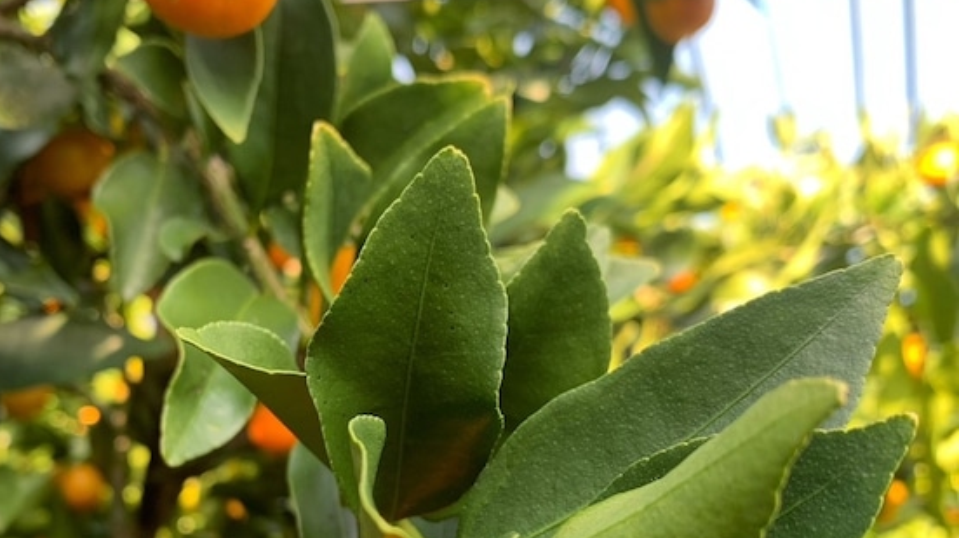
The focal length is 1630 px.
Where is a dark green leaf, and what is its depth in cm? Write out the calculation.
Location: (418, 345)
Edges: (394, 519), (442, 154)
Size in pixels = sqrt((442 - 394)^2 + (519 - 154)^2) = 368 px
True size: about 5.5 cm
Depth = focal length * true size / size in pixels = 1630 * 5.5 / 368 = 24.4 cm
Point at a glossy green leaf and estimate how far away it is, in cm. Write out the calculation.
Location: (676, 401)
Edges: (460, 526), (895, 279)
Size in pixels = sqrt((895 - 460)^2 + (526 - 279)^2) = 500 px
True size: about 7.4 cm
Depth = focal length * true size / size in pixels = 1630 * 7.4 / 500 = 24.1 cm
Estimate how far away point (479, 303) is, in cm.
23.7
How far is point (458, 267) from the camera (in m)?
0.23
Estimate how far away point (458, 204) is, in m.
0.23
